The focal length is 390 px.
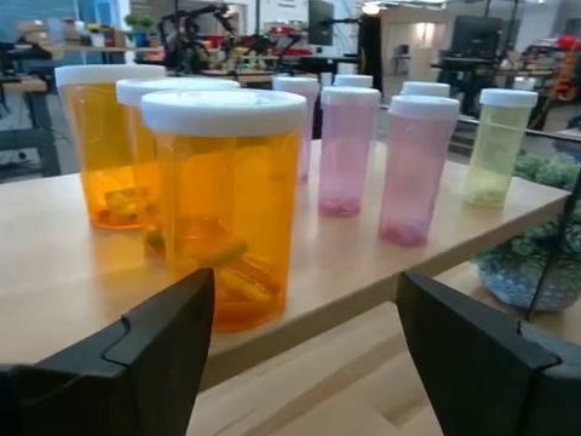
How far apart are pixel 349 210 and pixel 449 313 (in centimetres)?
13.0

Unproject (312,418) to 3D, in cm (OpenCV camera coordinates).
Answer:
(1.5, 13.5, 26.3)

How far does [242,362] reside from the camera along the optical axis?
11.7 centimetres

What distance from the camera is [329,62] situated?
11.689 feet

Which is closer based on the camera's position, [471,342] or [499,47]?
[471,342]

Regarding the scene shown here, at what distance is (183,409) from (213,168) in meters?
0.055

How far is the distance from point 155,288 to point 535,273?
336 millimetres

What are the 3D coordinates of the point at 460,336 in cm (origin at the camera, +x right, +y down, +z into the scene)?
(3.3, 2.3, 7.8)

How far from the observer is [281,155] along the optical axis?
10.4 cm

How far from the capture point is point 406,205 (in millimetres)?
174

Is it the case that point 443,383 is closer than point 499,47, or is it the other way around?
point 443,383

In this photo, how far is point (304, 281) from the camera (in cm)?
14.6

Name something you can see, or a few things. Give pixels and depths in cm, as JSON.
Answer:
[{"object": "shelf", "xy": [47, 279], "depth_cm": 14.0}]

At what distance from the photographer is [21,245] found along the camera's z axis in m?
0.164

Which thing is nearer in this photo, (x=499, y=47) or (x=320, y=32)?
(x=320, y=32)

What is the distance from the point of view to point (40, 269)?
0.146 metres

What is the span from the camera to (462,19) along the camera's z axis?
4036 millimetres
